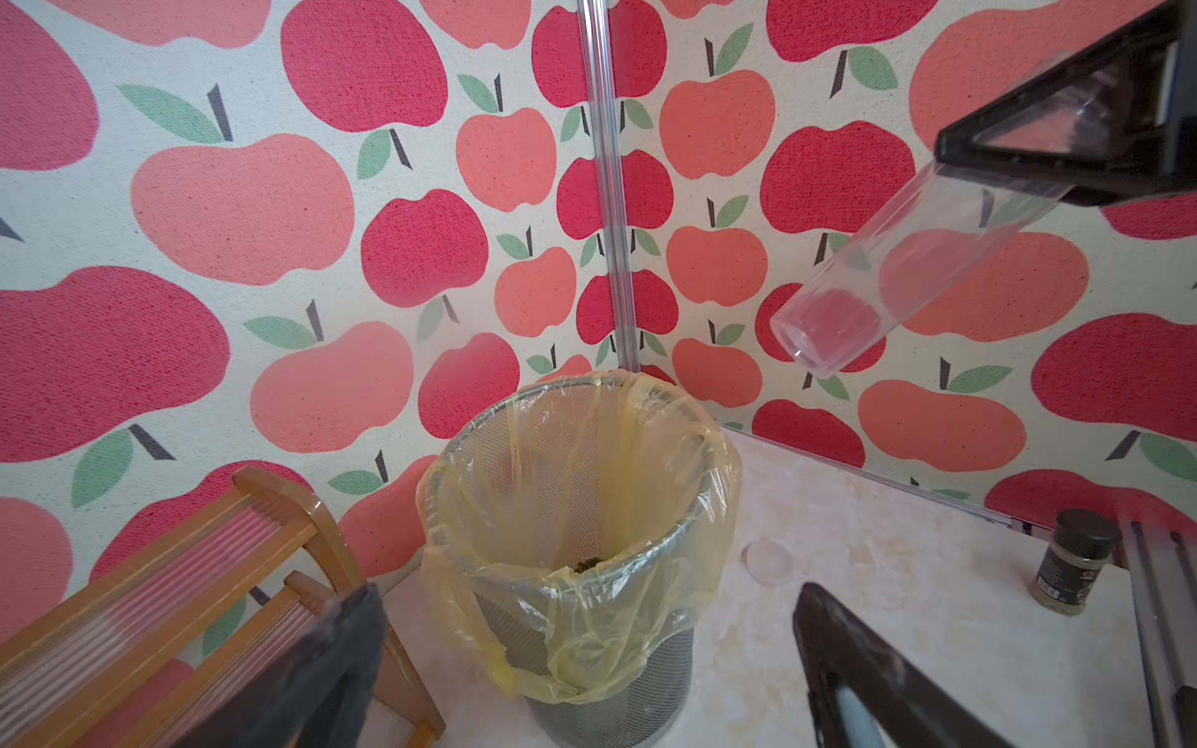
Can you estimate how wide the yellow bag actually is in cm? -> Around 24.7 centimeters.
